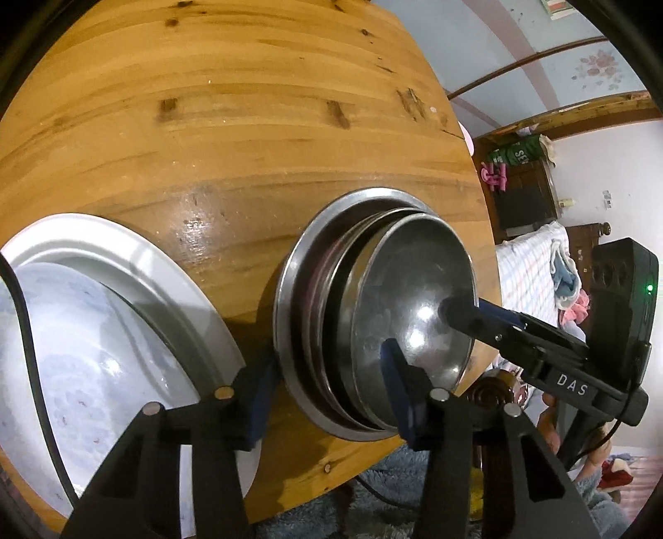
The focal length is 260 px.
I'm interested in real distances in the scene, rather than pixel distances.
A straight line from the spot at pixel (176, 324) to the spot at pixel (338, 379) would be 8.4 cm long.
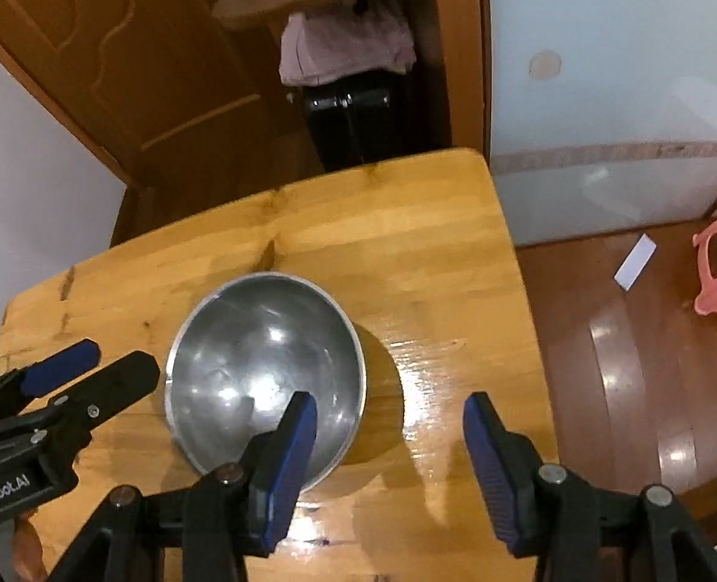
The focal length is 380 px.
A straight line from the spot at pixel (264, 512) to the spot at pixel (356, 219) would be 21.1 cm long.
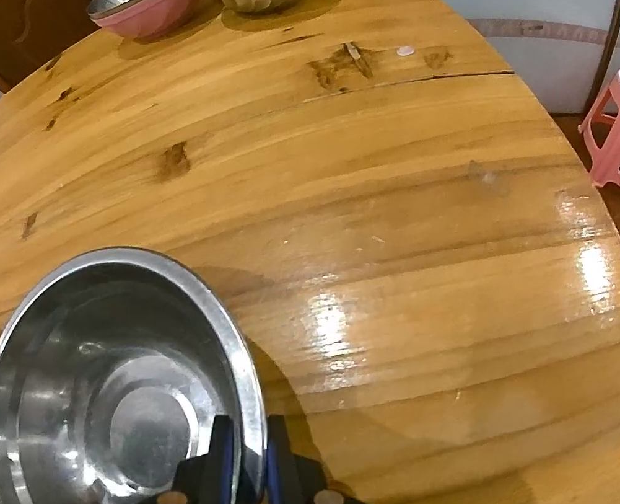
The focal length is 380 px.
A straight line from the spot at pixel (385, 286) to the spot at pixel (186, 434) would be 11.1 cm long.
